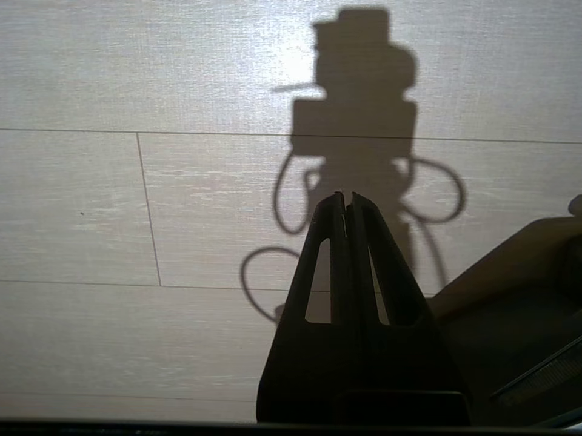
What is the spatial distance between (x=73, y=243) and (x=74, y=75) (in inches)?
8.05

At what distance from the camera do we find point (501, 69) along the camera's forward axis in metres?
0.40

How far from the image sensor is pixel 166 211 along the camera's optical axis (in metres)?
0.48

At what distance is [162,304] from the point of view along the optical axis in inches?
21.11

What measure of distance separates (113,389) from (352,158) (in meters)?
0.49

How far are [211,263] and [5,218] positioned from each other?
0.26 meters

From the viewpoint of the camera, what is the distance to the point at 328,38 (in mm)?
399

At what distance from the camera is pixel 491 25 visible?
1.250ft

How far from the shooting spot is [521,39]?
0.38 metres

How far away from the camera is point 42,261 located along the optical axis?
1.721 ft

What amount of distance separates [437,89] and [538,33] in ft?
0.35

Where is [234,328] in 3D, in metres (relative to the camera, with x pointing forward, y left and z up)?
(0.542, 0.076, -0.152)

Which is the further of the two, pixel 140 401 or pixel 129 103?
pixel 140 401

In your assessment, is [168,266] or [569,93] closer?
[569,93]

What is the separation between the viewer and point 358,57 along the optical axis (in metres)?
0.40

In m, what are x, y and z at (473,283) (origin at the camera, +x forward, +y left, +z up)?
(0.488, -0.233, -0.083)

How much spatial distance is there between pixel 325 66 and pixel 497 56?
17.5 cm

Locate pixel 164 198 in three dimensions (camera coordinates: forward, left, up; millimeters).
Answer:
(478, 149, 23)

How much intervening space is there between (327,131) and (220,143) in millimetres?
121

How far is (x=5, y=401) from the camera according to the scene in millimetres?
629

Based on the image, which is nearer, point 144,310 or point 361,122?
point 361,122
